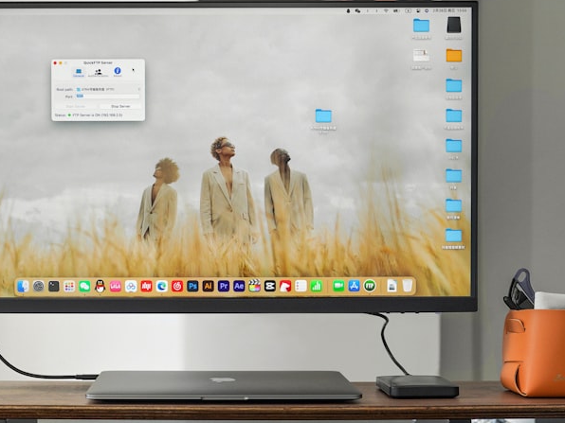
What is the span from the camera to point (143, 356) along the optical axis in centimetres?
198

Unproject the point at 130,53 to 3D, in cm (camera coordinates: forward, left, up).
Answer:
(94, 19, 19)

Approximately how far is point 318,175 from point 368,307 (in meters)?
0.17

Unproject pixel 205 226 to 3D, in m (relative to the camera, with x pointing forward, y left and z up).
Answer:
(0.95, 0.10, -0.02)

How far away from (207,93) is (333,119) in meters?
0.16

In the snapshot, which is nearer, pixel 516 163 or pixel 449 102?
pixel 449 102

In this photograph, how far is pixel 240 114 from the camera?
957 millimetres

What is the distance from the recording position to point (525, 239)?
2.16 meters

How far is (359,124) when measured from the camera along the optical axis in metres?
0.97

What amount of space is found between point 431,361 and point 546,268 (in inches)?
17.6

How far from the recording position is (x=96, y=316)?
1961 mm

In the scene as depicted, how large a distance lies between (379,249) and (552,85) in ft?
4.64

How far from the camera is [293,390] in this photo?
3.00 feet

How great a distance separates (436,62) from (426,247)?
0.23 metres

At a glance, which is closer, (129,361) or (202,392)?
(202,392)

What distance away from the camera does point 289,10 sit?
3.17 ft

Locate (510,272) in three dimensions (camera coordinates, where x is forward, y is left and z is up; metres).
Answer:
(2.15, -0.61, -0.16)

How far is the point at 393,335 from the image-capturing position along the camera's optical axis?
1.97 metres

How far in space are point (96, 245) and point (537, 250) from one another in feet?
5.03

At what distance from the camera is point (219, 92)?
954 mm

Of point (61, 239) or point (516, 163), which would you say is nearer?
point (61, 239)
